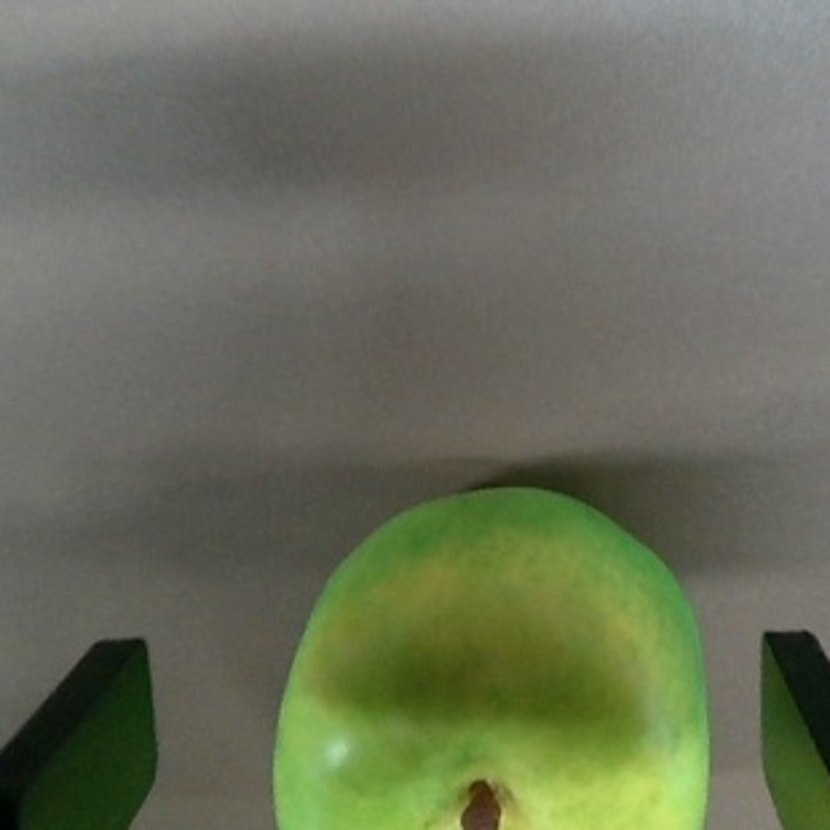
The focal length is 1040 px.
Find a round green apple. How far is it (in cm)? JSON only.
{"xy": [493, 734], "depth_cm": 15.9}
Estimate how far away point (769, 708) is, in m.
0.145
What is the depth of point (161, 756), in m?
0.235
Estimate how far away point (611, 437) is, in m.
0.212
